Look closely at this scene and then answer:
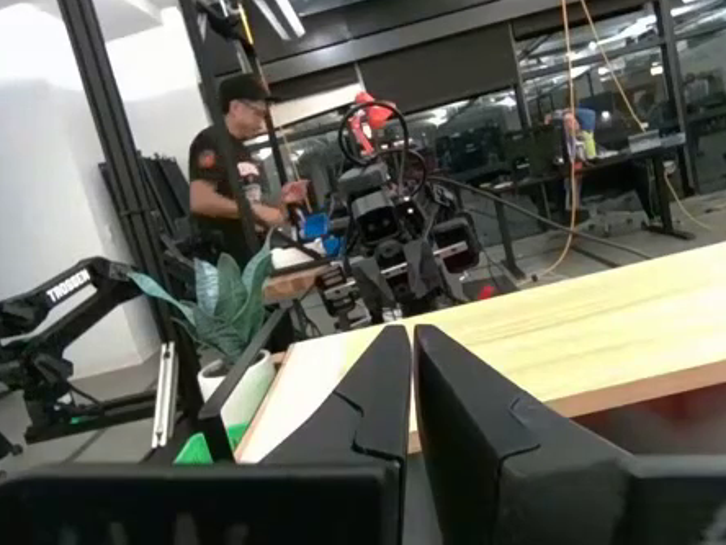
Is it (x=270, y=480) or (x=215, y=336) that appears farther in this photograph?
(x=215, y=336)

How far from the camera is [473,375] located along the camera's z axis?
8.4 centimetres

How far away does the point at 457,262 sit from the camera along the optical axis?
1.943 feet

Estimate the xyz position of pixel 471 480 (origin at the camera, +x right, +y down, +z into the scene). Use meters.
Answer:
(0.014, 0.026, 0.070)

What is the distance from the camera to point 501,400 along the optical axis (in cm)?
7.5

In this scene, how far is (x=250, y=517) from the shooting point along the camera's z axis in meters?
0.039

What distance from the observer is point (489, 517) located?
0.209ft

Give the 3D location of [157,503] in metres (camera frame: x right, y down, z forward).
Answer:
(-0.015, 0.016, 0.039)

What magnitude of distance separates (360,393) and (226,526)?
0.040 metres

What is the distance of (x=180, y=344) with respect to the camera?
515 mm

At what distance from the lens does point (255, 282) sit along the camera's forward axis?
0.462 m

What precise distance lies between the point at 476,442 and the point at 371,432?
1.3cm

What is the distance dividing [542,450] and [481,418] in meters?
0.010

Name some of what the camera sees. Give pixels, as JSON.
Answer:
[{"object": "person", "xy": [208, 193]}]

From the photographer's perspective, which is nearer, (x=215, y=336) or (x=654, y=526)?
(x=654, y=526)

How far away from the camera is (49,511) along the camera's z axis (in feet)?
0.128
